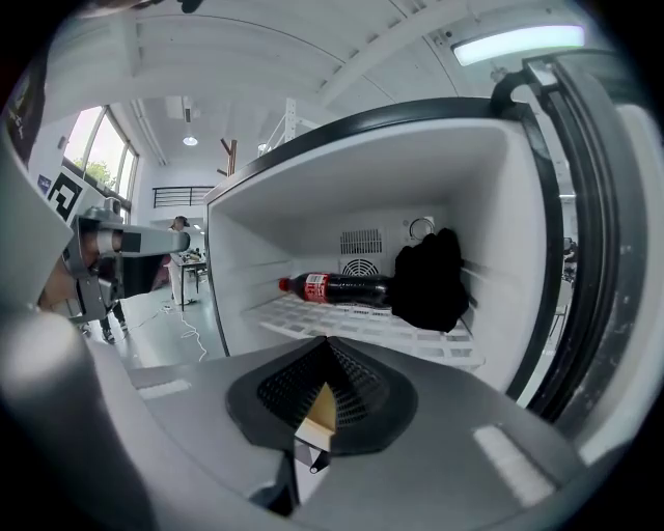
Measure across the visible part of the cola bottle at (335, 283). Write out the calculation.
Actual span ≈ 5.5 cm
Edge pixels: (335, 303), (336, 273)
Span in the image = √((336 − 335)² + (303 − 273)²) = 30 px
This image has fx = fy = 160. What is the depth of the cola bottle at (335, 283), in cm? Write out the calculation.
Depth = focal length × actual span ÷ span in the image = 160 × 5.5 ÷ 30 = 29.3 cm
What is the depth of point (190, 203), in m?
4.383
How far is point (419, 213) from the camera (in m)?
0.257
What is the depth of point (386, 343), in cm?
16.4
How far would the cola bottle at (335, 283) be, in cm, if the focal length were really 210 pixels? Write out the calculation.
Depth = focal length × actual span ÷ span in the image = 210 × 5.5 ÷ 30 = 38.5 cm
